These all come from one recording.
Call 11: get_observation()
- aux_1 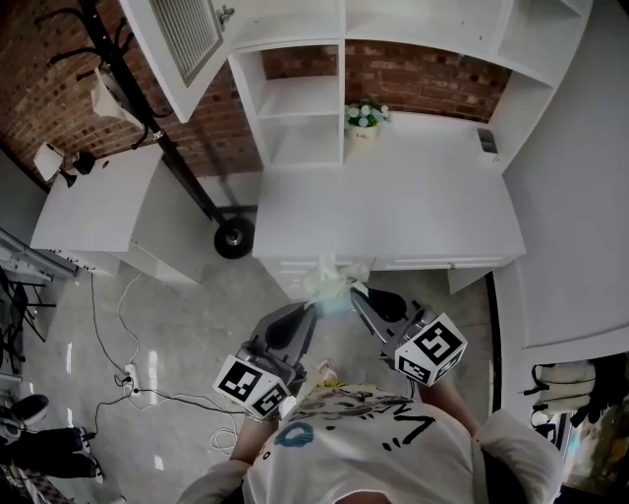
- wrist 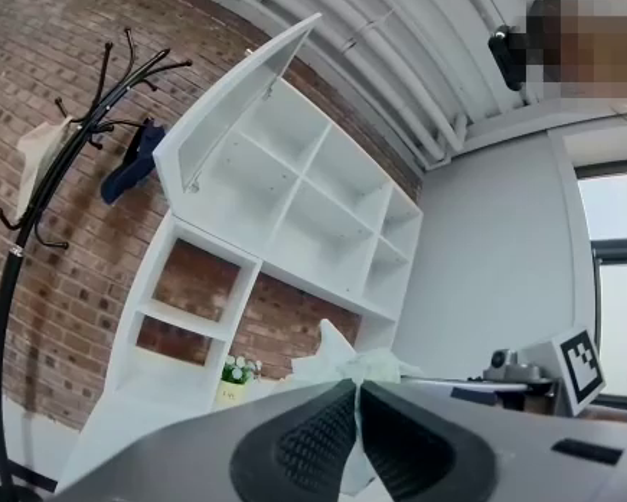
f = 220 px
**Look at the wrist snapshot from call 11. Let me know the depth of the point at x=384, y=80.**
1108 mm

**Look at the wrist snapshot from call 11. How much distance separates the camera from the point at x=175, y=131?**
307 mm

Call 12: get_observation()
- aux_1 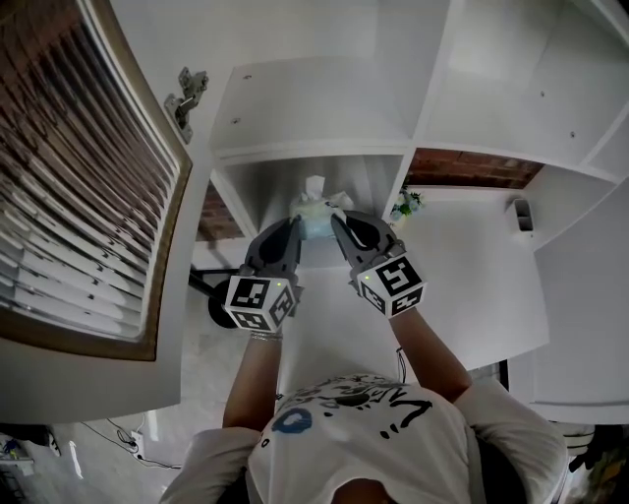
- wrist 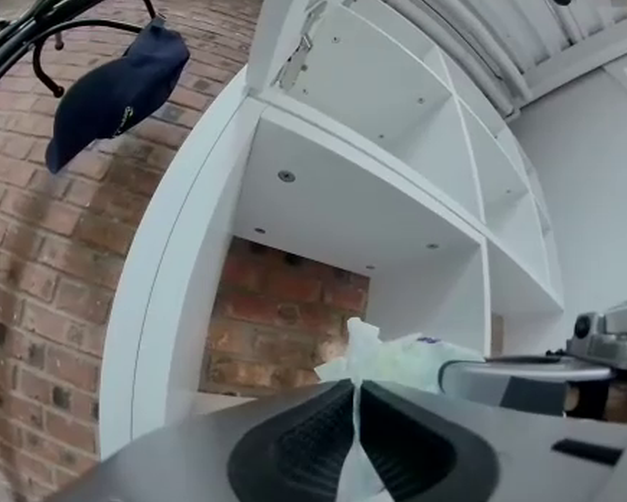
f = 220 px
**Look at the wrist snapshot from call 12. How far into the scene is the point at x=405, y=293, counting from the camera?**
303 mm

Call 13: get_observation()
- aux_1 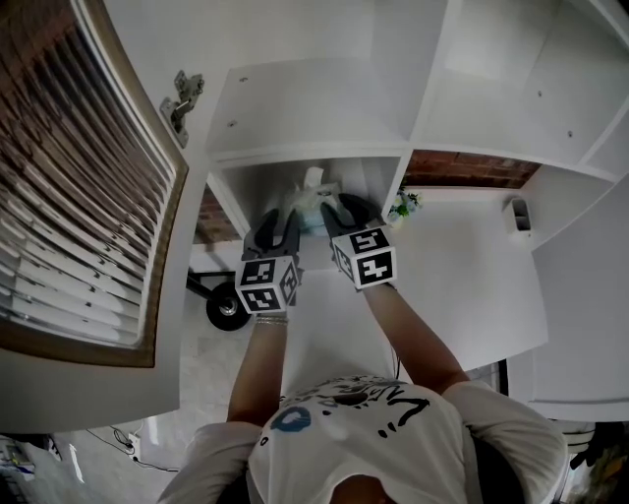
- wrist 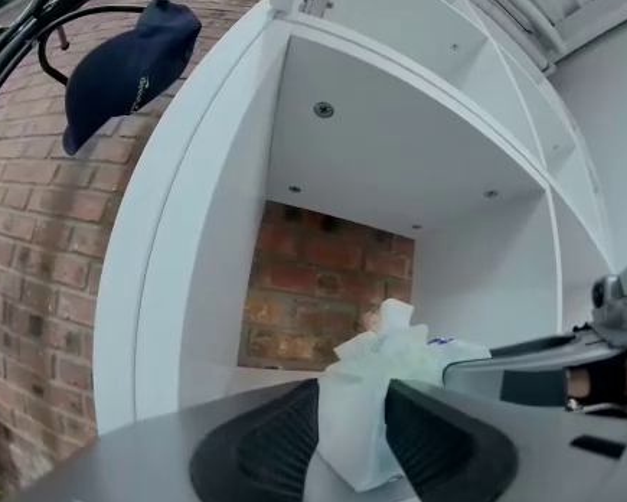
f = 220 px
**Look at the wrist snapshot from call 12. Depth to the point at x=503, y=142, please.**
572 mm

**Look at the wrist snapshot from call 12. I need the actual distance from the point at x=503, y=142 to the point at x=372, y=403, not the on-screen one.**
944 mm

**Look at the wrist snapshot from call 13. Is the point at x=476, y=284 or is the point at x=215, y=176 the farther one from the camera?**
the point at x=476, y=284

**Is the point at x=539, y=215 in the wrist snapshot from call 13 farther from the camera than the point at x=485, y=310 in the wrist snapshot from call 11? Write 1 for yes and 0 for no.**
0

